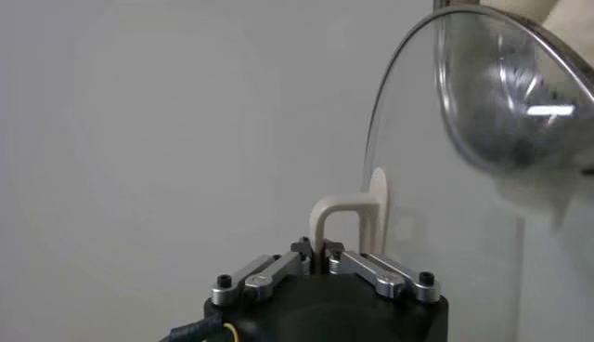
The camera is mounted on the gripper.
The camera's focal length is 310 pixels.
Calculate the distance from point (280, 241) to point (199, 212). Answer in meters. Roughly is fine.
0.18 m
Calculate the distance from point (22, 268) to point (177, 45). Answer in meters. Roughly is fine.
0.63 m
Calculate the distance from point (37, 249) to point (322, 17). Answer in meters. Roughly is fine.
0.80 m
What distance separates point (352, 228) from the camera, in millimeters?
605 mm
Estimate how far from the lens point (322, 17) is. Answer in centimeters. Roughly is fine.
54 cm
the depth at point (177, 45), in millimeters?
588 mm
